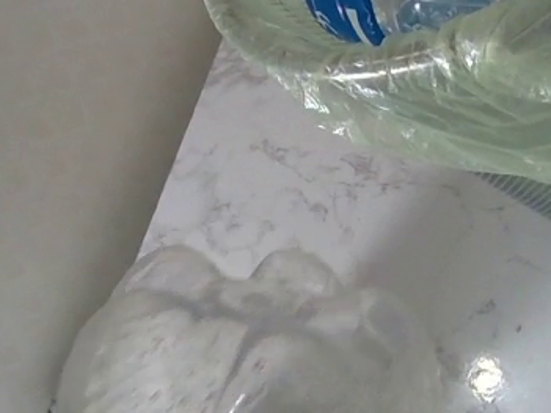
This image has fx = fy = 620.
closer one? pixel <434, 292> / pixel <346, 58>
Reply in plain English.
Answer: It's pixel <346, 58>.
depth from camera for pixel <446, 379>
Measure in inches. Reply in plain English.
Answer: Roughly 17 inches.
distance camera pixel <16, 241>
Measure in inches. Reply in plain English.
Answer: That's 29 inches.
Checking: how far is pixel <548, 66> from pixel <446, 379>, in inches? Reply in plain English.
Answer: I get 13 inches.
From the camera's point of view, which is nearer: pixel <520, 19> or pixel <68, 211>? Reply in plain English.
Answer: Pixel <520, 19>, it seems.
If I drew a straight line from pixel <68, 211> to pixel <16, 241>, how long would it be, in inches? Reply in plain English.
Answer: Best guess: 3 inches.
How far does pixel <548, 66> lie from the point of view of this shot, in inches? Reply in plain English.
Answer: Pixel <548, 66> sits about 5 inches away.
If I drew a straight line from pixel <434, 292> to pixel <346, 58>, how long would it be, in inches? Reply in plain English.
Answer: Somewhere around 13 inches.
